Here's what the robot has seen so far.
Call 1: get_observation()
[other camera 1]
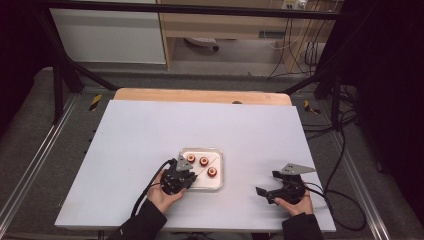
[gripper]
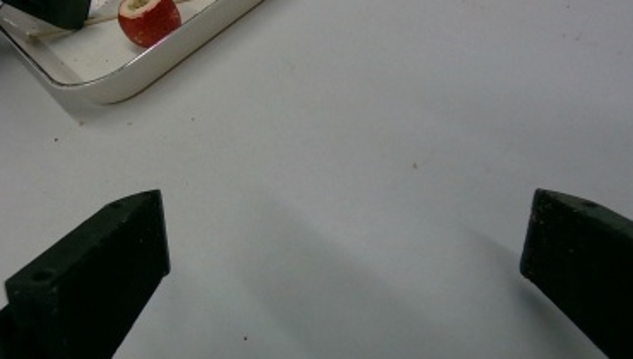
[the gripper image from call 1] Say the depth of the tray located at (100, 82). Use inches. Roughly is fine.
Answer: Approximately 6 in.
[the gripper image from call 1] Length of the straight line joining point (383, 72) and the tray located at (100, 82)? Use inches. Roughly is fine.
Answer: 5 in or so.
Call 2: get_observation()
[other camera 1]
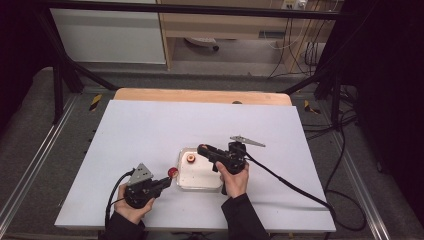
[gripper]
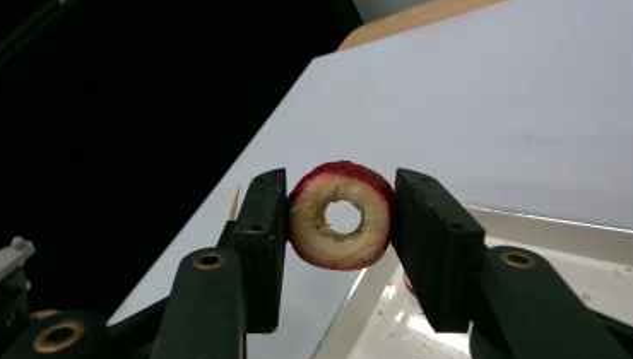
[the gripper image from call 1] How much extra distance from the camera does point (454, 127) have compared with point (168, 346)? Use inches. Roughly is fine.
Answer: 1 in farther.
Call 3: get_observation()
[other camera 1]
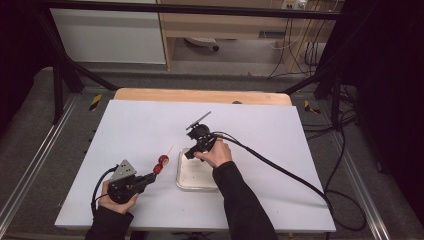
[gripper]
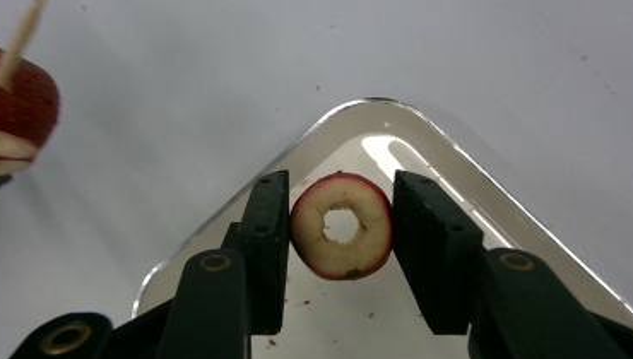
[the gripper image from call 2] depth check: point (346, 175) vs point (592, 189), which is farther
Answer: Point (592, 189) is farther.
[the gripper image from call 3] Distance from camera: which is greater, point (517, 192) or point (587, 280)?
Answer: point (517, 192)
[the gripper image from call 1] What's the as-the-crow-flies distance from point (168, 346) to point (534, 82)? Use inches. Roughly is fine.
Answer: approx 6 in
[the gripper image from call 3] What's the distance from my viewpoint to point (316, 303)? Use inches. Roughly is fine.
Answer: Roughly 6 in.
